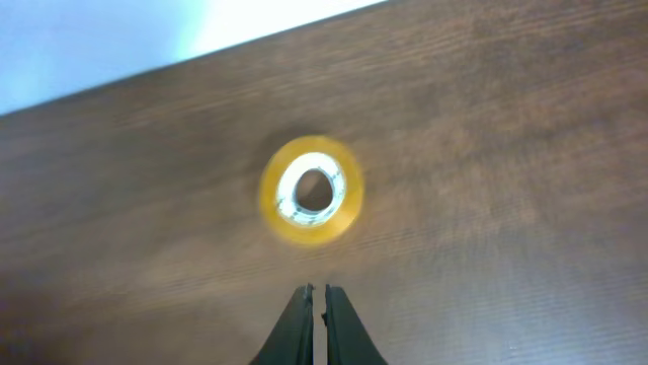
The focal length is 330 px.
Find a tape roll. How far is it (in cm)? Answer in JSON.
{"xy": [309, 227], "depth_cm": 17.5}
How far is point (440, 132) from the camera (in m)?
0.183
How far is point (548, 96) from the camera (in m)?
0.178
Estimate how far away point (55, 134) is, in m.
0.215
